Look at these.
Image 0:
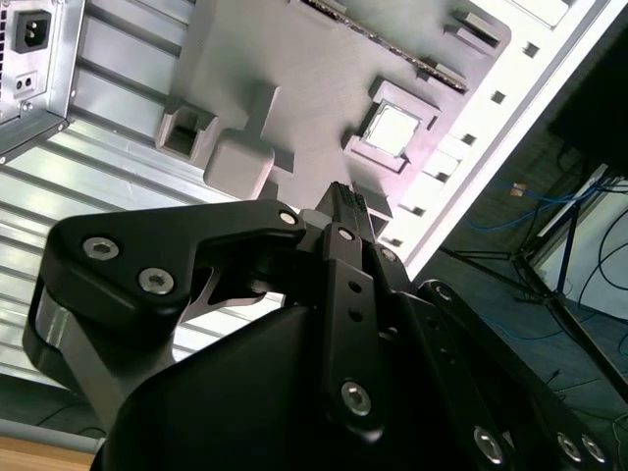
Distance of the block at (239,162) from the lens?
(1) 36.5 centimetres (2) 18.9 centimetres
2
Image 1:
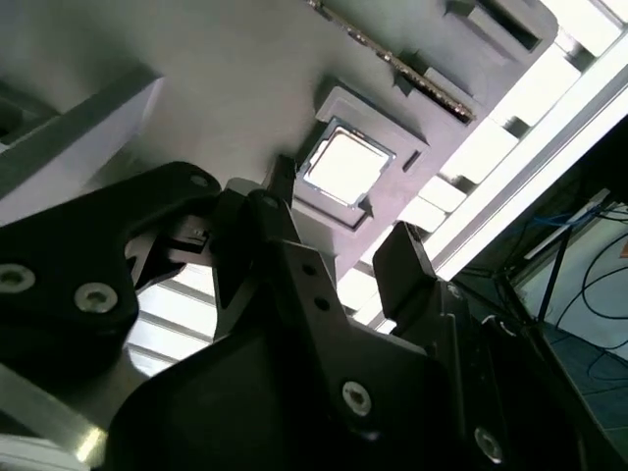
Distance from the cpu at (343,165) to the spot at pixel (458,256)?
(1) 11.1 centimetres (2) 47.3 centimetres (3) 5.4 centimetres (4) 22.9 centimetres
1
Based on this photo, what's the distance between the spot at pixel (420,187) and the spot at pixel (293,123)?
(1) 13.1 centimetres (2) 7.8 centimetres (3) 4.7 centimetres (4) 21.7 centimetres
2
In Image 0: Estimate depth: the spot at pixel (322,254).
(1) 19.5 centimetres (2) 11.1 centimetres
2
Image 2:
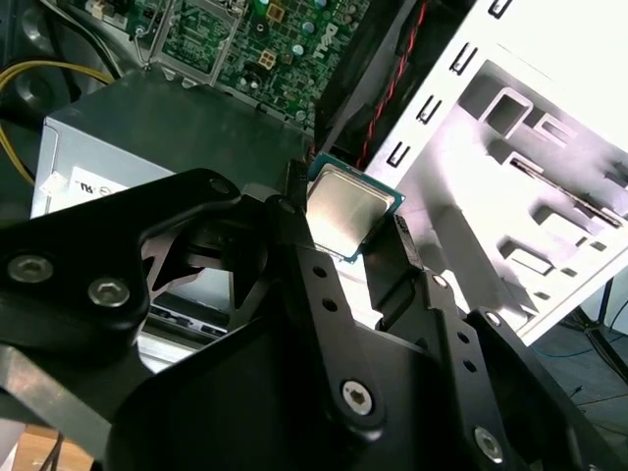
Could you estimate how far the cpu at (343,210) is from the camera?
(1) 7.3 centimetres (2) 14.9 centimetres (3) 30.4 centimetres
2
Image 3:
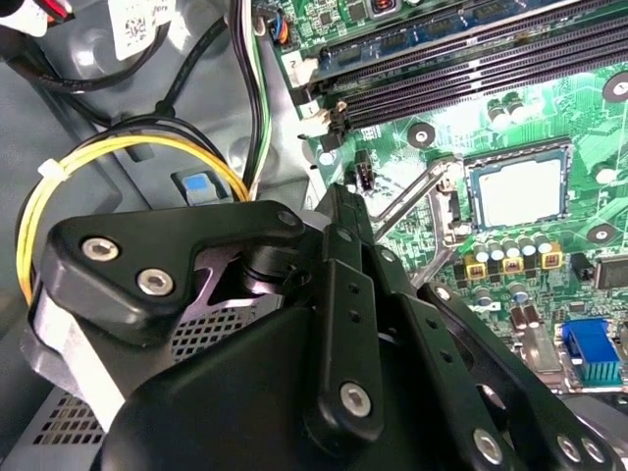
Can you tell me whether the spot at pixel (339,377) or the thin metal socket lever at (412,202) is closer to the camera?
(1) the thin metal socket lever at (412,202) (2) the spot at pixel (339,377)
2
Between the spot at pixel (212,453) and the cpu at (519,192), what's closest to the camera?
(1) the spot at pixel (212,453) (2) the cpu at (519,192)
1
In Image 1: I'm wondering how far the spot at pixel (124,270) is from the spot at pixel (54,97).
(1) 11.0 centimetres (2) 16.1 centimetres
2
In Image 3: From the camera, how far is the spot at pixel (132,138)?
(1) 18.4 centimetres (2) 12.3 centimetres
2
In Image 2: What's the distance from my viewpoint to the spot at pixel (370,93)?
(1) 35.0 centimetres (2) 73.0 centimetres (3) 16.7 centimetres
3
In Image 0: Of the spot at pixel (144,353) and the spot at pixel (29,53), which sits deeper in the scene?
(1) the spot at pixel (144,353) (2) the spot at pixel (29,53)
2
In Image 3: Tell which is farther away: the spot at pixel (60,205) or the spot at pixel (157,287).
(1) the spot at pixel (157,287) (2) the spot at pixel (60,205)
2
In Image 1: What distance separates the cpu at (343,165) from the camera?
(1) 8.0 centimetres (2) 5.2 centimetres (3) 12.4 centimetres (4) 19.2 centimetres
4
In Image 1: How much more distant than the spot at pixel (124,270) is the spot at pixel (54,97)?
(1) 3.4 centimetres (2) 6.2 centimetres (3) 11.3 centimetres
3
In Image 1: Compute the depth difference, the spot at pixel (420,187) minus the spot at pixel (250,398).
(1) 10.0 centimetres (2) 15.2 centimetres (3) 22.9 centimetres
2
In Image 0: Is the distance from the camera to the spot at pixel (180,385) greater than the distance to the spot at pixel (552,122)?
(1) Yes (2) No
2
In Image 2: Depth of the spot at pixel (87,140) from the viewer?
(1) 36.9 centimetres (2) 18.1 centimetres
2
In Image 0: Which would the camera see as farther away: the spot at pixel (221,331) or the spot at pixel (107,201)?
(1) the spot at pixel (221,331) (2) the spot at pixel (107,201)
1
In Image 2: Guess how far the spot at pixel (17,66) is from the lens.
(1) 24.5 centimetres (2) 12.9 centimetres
1
